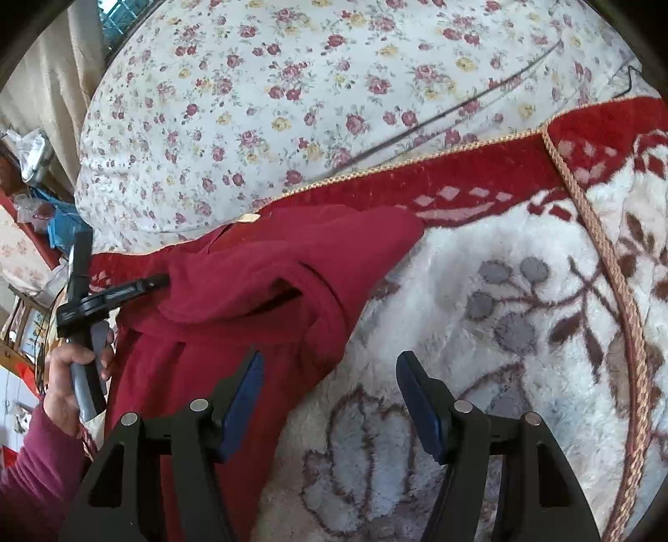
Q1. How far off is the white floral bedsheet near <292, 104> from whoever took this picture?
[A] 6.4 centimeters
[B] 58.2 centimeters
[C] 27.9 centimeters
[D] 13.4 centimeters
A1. C

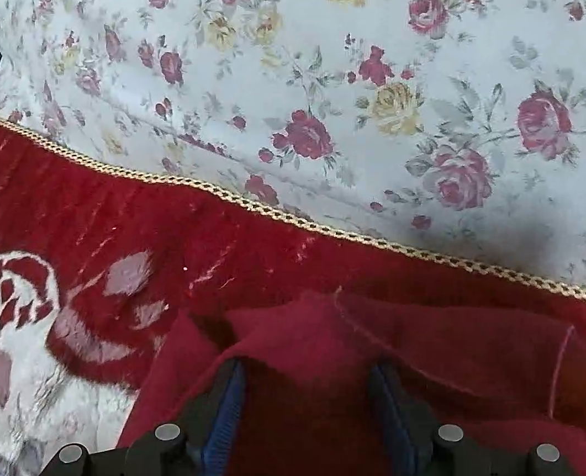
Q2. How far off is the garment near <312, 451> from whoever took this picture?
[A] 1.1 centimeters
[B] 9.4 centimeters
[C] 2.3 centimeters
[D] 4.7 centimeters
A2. B

